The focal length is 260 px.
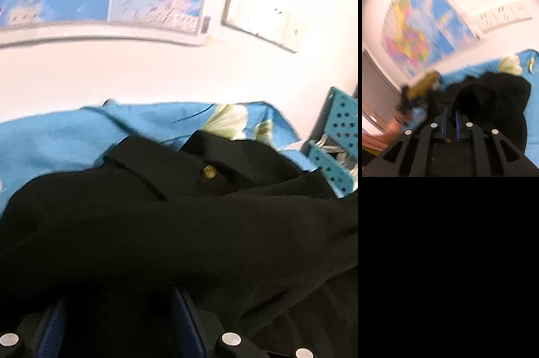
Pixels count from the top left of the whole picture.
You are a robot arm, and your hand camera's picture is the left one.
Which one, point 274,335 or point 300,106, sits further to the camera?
point 300,106

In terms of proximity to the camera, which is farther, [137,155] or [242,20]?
[242,20]

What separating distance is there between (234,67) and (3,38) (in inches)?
13.93

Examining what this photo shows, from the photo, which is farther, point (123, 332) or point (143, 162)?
point (143, 162)

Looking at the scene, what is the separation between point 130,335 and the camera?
0.104 m

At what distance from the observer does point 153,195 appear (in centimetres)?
24.3

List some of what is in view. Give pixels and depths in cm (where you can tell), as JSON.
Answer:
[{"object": "blue bedsheet", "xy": [42, 147], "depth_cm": 26.2}, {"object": "blue perforated basket", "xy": [344, 137]}]

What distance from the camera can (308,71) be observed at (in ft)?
1.878

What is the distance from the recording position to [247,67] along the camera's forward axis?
0.438m

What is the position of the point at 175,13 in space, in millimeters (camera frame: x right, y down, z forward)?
(9, -217, 289)

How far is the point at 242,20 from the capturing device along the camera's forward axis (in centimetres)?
35.7

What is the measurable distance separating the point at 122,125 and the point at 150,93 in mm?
68

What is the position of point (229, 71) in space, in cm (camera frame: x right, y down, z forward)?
(9.6, -18.6, 41.9)

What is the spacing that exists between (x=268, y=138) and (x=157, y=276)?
0.466 m

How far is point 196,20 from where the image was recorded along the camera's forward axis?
314mm

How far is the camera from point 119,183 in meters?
0.238

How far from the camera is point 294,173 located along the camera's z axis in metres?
0.356

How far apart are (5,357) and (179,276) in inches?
3.23
